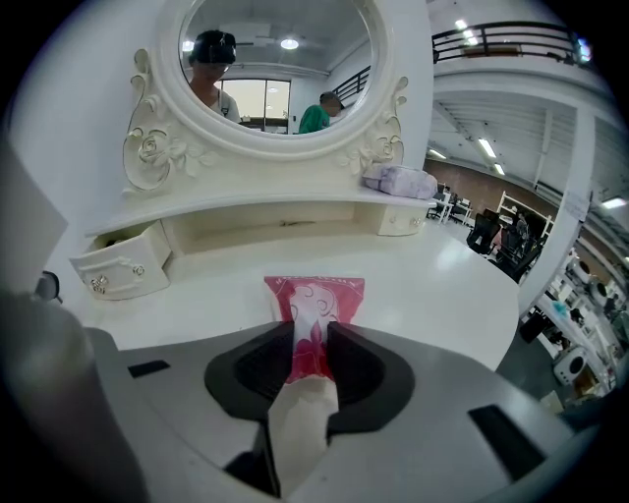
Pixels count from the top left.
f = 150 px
Give me the depth of the point at (237, 130). (Unit: cm) about 20.2 cm
Is the distance from the camera to the point at (226, 298) greater than the distance to the pink sachet at (315, 301)? yes
Give me the depth of the point at (258, 315). (Unit: cm) about 13.5 cm
Could you estimate how far the point at (392, 131) is from the camera? (Unit: cm) about 29.3 cm
